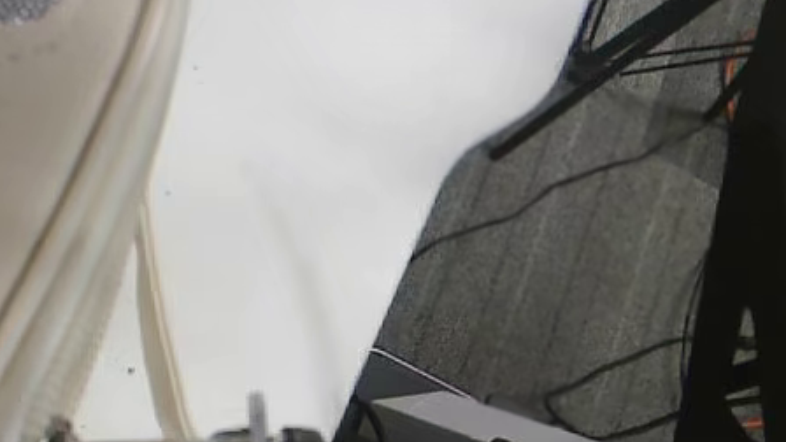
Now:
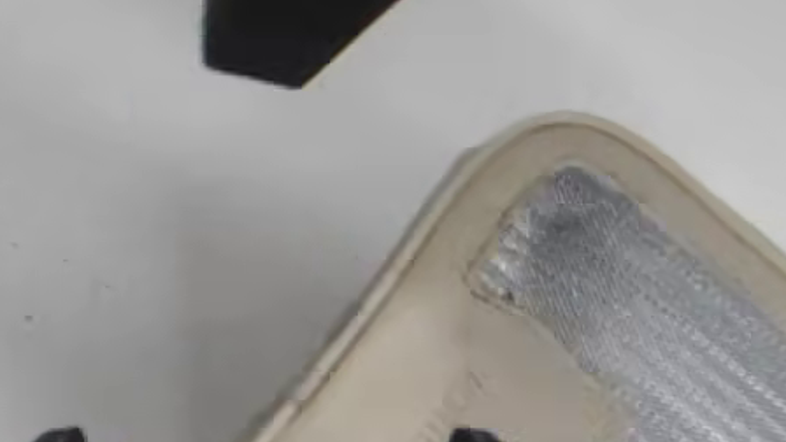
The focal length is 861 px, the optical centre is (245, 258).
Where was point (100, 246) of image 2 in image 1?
out of view
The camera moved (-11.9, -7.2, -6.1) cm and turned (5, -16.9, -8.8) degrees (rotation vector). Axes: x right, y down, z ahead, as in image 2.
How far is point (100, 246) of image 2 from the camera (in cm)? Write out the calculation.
In image 1: out of view, so can't triangulate
Estimated depth ≈ 36.7 cm
